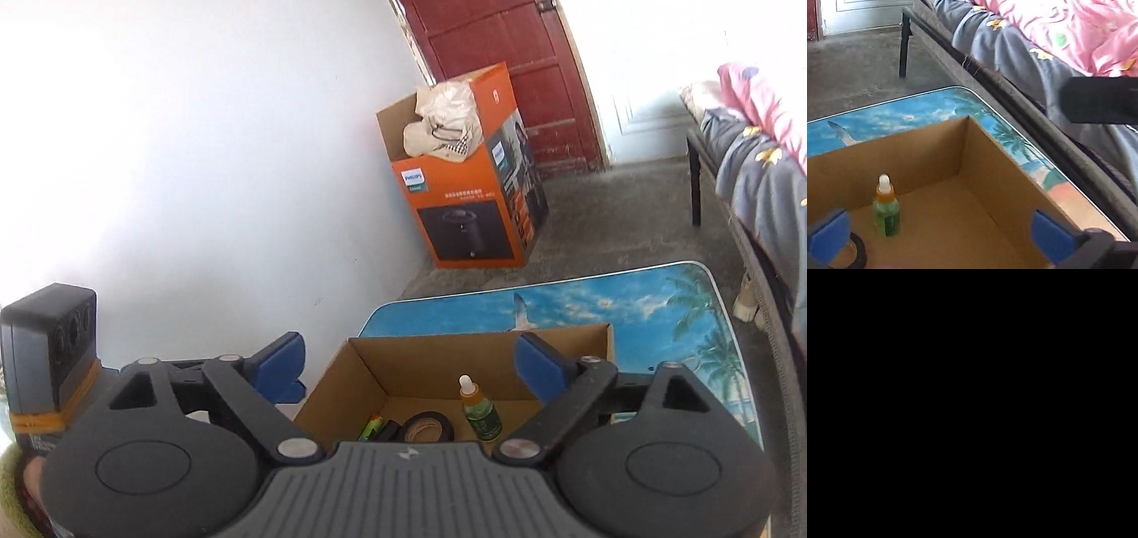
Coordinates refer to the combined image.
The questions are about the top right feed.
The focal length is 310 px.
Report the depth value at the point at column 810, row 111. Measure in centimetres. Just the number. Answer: 124.8
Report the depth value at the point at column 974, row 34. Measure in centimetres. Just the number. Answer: 82.5
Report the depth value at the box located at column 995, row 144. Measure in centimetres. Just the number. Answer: 36.4
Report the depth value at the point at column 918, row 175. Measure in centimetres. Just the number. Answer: 41.6
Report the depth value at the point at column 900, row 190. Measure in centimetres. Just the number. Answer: 41.4
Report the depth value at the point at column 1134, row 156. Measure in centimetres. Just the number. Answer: 47.2
